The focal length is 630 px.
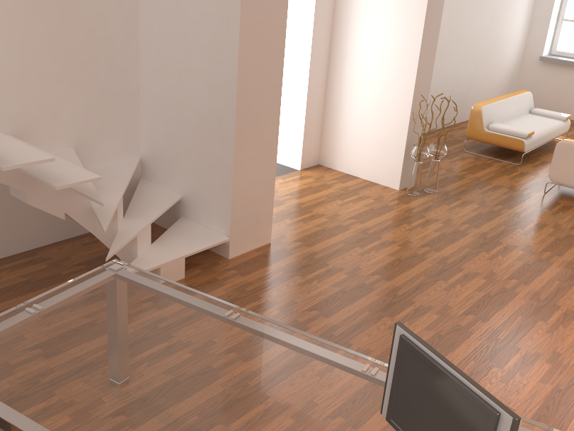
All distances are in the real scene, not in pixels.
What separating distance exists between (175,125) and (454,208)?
3071 millimetres

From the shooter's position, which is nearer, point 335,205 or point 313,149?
point 335,205

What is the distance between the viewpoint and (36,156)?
3.57m

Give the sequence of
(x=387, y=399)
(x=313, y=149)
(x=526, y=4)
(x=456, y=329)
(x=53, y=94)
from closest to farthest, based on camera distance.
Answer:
(x=387, y=399) → (x=456, y=329) → (x=53, y=94) → (x=313, y=149) → (x=526, y=4)

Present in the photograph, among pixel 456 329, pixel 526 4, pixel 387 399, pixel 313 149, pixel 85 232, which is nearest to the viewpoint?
pixel 387 399

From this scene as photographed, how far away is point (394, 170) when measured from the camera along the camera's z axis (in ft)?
22.5

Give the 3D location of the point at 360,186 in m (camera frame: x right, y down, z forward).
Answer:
(0.81, -0.32, 6.92)

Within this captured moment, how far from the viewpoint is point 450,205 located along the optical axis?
6556 millimetres

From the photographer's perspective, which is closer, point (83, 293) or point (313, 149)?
point (83, 293)

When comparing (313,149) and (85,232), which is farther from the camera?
(313,149)

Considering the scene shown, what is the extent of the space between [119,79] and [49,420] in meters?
3.47

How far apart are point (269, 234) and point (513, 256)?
2.16 meters

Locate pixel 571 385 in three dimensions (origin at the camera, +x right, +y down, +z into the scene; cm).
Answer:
(173, 103, 379)

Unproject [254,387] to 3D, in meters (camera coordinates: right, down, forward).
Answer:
(-0.12, 0.65, 2.37)

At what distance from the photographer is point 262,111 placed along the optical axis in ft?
15.7

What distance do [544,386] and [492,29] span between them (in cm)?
772

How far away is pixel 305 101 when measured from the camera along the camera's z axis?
23.0 ft

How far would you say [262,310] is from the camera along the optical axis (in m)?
4.33

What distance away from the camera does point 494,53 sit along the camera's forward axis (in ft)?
34.3

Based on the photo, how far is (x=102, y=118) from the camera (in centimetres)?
505

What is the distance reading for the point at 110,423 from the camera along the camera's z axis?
214 centimetres

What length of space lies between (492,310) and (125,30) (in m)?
3.53

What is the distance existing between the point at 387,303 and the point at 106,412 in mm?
2732
